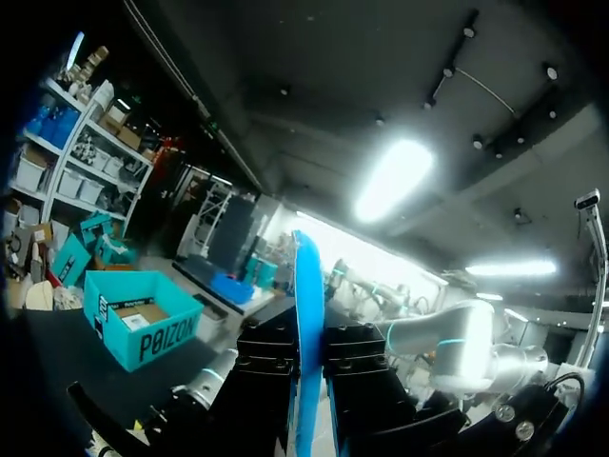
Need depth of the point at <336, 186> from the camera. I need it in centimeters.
464.0 centimeters
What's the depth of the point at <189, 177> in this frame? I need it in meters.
3.774 meters
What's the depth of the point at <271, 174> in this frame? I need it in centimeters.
531.9 centimeters
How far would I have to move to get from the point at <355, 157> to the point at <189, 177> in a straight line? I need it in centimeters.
351.0 centimeters
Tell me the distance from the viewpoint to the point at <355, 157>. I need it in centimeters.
326.0 centimeters
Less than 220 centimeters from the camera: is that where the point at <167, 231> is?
no
